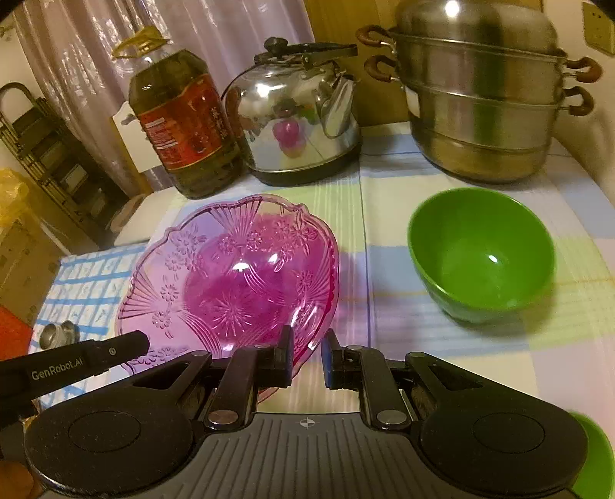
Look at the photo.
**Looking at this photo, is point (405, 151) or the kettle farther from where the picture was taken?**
point (405, 151)

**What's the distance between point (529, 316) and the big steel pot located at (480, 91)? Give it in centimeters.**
27.2 centimeters

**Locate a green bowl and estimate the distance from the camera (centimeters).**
(480, 253), 27.7 centimeters

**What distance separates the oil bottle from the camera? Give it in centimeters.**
41.5 centimeters

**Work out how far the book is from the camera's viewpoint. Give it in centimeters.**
I don't see the book anywhere in the frame.

